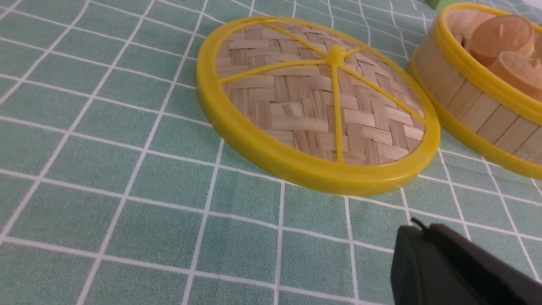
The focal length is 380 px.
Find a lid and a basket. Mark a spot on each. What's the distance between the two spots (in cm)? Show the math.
Lid: at (322, 101), depth: about 29.8 cm
Basket: at (465, 105), depth: about 34.9 cm
Offset in the image plane: about 13.7 cm
Depth offset = 34.9 - 29.8 = 5.1 cm
Straight-line distance = sqrt(offset in the image plane^2 + depth offset^2) = sqrt(13.7^2 + 5.1^2) = 14.6 cm
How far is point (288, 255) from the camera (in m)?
0.229
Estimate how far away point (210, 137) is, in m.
0.278
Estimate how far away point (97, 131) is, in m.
0.254
